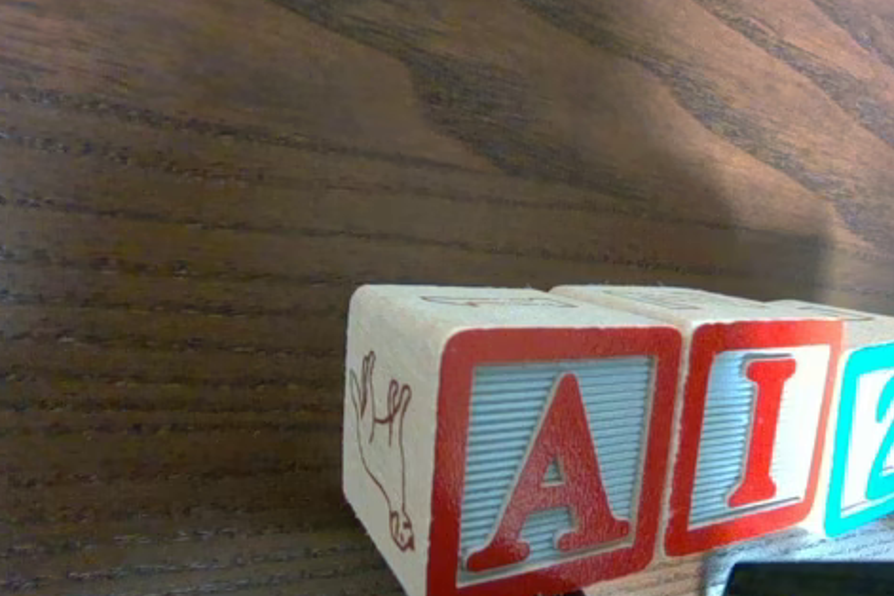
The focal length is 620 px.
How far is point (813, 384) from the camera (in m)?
0.081
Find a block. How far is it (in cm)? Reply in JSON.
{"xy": [511, 407], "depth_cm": 5.9}
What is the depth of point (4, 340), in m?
0.064
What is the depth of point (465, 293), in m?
0.080
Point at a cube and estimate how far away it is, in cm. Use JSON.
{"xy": [760, 357], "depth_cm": 7.5}
